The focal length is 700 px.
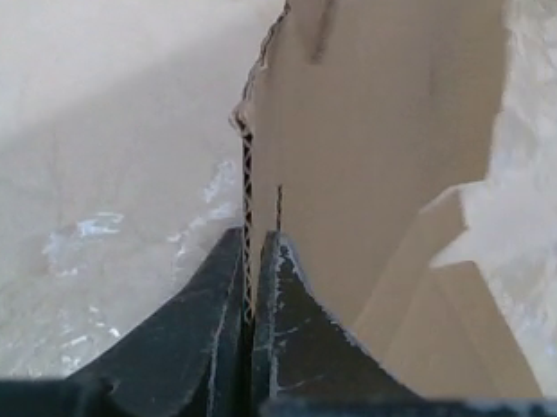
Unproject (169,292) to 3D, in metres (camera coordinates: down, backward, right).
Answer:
(0.043, -0.377, -0.057)

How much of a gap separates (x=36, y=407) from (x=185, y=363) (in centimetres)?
4.9

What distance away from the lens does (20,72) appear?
15.77 inches

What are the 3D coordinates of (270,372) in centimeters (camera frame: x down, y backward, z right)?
(1.8, -8.0, -0.1)

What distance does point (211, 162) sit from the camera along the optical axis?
414 mm

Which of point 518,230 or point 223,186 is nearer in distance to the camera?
point 223,186

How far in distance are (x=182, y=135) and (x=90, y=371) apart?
0.342 m

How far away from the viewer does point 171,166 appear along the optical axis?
1.330 feet

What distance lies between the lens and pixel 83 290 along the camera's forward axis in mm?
365

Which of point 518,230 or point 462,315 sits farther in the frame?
point 518,230

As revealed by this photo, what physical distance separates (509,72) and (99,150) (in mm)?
307

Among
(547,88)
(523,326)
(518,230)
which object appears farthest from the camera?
(547,88)

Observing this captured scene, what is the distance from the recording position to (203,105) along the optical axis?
42.8 cm

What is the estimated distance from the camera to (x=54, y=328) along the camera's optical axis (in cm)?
35.4

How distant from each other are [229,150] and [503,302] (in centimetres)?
19.3

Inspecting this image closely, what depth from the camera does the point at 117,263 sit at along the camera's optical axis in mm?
375

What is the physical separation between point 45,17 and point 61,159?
0.318 feet

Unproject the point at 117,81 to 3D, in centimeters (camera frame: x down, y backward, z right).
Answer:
(-7.6, -41.7, -9.6)

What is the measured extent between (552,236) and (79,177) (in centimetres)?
30.4

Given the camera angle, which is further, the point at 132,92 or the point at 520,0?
the point at 520,0

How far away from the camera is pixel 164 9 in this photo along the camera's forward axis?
0.447 m

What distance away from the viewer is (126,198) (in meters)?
0.390

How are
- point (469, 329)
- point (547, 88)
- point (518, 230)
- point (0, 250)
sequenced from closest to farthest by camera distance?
point (0, 250) < point (469, 329) < point (518, 230) < point (547, 88)
